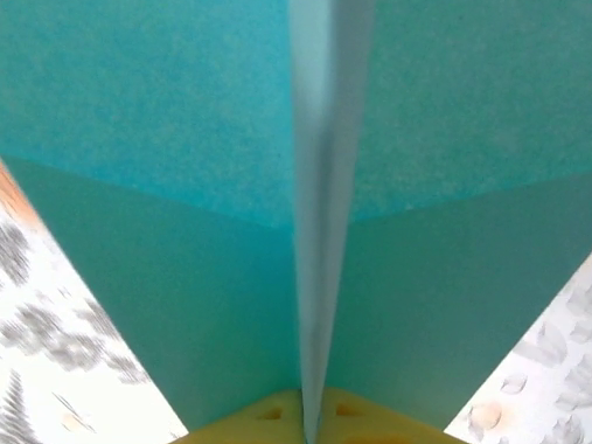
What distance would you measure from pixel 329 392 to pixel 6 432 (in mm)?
185

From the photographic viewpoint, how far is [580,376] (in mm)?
130

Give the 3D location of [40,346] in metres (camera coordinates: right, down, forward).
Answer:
(-0.102, 0.050, 0.180)

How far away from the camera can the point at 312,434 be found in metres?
0.068

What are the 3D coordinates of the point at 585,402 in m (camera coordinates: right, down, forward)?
(0.086, 0.054, 0.131)

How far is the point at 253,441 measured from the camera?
2.73 inches

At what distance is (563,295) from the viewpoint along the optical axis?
0.415ft

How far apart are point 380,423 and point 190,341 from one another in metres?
0.033

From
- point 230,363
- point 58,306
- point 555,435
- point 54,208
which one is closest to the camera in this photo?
point 54,208

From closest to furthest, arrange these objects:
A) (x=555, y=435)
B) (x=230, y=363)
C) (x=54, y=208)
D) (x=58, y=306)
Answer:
(x=54, y=208) → (x=230, y=363) → (x=555, y=435) → (x=58, y=306)

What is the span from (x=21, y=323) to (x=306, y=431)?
15.6 cm

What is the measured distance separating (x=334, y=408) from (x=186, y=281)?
1.48 inches

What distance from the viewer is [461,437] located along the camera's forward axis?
0.144 metres

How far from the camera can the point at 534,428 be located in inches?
5.39

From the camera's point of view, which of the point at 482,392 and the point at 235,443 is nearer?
the point at 235,443

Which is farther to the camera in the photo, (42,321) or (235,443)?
(42,321)

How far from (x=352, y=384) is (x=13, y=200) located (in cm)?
14.8

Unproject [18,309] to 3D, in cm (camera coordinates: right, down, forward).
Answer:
(-10.9, 3.4, 17.8)

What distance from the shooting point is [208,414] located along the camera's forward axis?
8.5 cm

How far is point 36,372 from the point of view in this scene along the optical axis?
0.184 m

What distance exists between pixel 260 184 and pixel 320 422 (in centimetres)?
4.2

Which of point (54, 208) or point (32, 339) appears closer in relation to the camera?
point (54, 208)

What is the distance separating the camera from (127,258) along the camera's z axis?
0.186 feet
